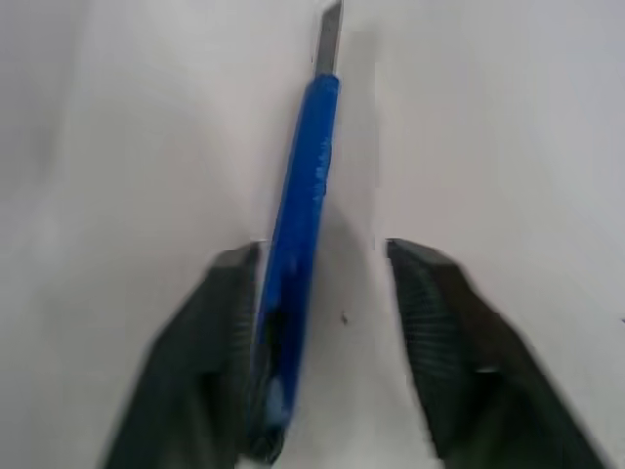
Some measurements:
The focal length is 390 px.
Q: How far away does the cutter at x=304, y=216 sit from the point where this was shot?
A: Roughly 0.113 m from the viewpoint.
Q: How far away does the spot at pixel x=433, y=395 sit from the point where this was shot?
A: Roughly 0.073 m from the viewpoint.
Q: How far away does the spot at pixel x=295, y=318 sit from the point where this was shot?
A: Roughly 0.096 m from the viewpoint.
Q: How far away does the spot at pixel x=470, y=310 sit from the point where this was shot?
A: Roughly 0.068 m from the viewpoint.
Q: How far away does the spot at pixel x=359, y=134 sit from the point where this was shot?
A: Roughly 0.142 m from the viewpoint.
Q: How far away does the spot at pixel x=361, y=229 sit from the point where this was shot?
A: Roughly 0.126 m from the viewpoint.
